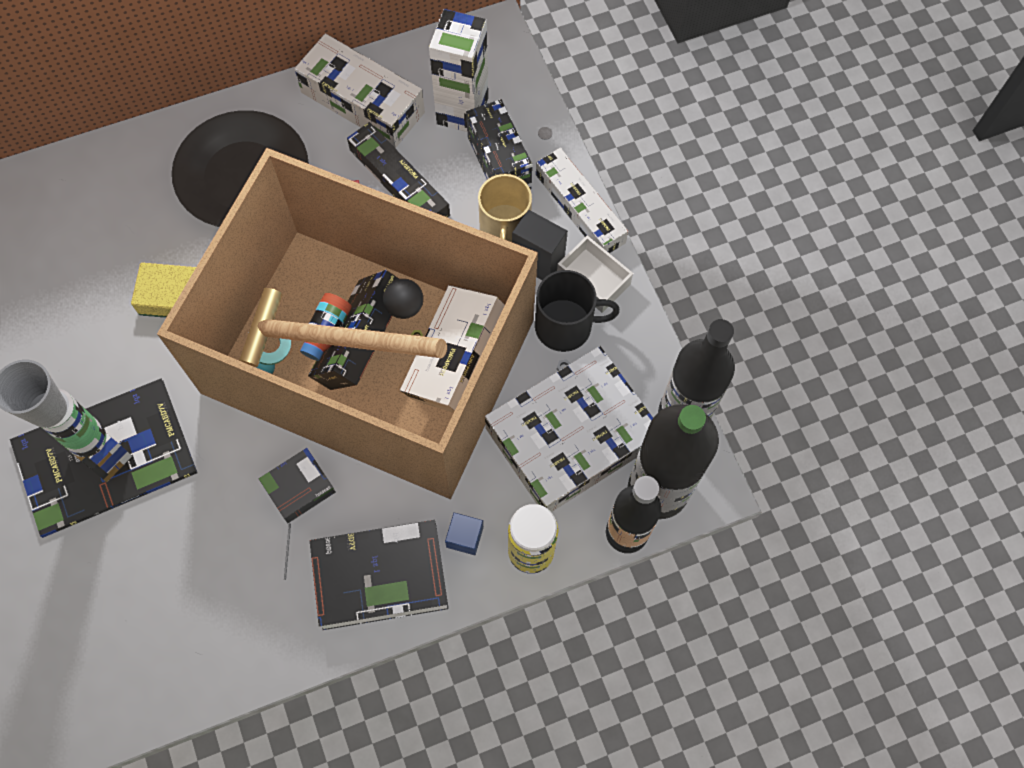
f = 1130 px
The point at (589,386) from the bottle located at (326,316), distance?
0.38 meters

What's the depth of the bottle located at (326,316) in this frame?
1.59 meters

Report the depth value at the box located at (570,429).
1.56 meters

Compare the depth of the point at (330,675) and the point at (327,49). Which is farther?
the point at (327,49)

